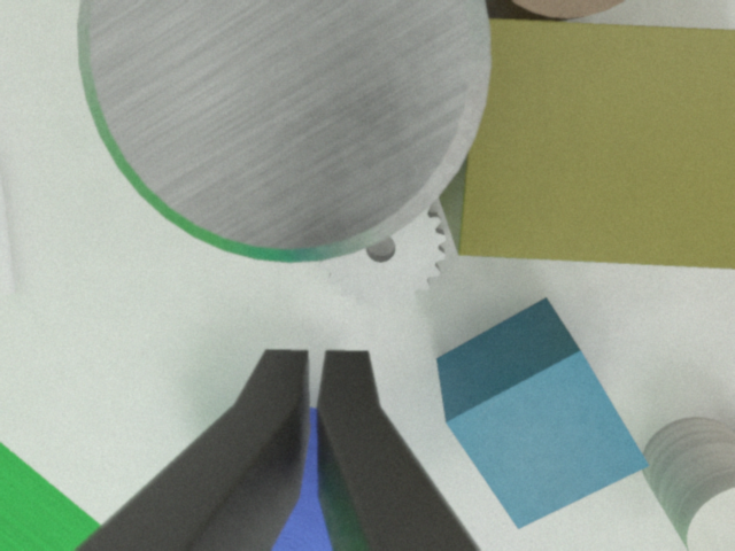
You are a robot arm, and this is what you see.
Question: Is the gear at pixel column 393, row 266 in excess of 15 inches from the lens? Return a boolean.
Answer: False

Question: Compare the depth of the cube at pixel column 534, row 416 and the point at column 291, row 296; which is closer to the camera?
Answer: The cube at pixel column 534, row 416.

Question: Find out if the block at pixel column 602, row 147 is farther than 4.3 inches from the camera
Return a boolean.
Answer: True

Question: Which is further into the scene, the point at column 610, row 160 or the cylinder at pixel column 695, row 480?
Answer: The cylinder at pixel column 695, row 480.

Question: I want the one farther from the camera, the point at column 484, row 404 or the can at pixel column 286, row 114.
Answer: The point at column 484, row 404.

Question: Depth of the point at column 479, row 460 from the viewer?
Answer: 8.3 inches.

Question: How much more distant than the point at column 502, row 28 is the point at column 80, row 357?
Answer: 4.3 inches.

